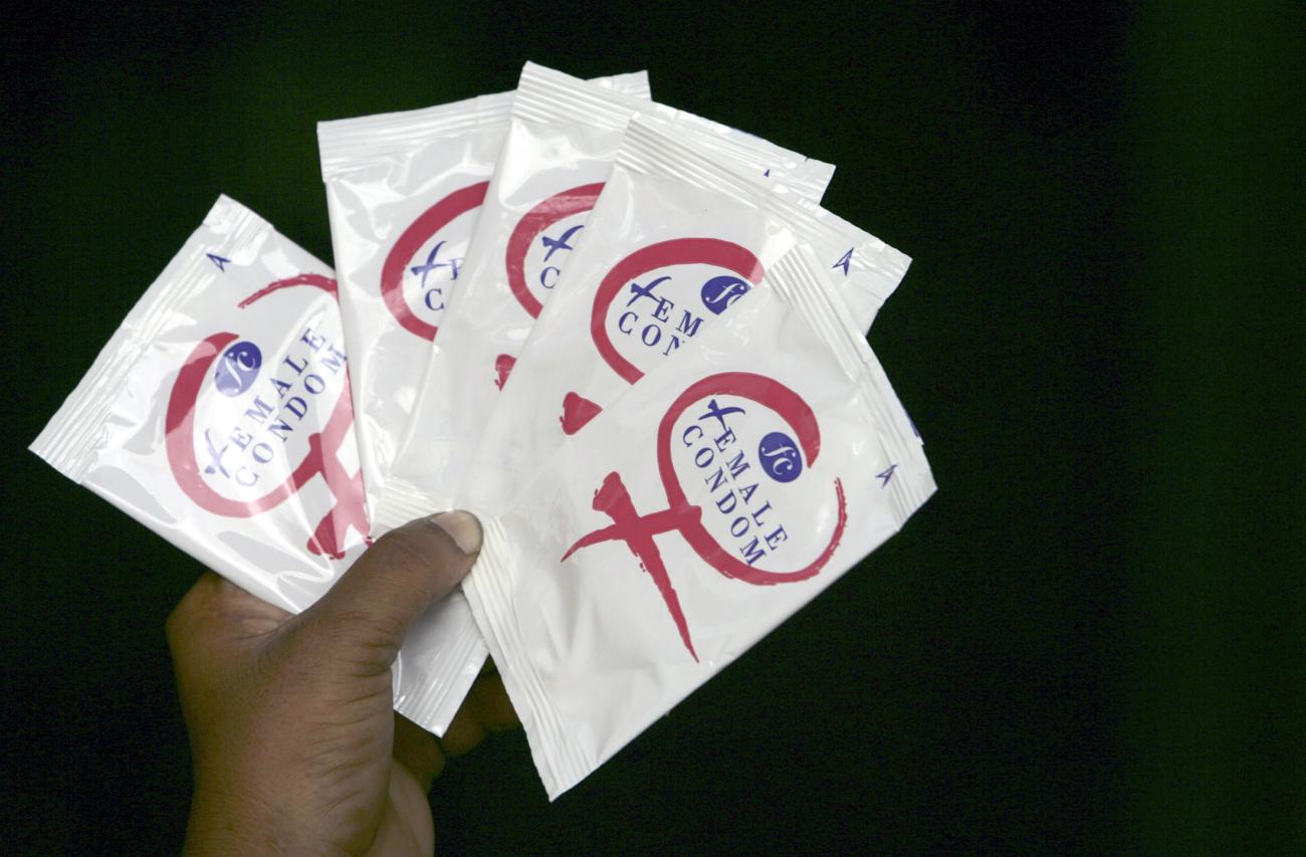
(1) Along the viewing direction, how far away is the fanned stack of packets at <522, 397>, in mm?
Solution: 312mm.
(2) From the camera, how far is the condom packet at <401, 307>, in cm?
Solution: 32.7cm.
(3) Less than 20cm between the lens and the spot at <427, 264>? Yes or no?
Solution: No.
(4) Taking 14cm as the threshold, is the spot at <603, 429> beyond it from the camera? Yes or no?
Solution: Yes.
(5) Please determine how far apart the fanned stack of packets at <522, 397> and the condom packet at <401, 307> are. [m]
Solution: 0.040m.
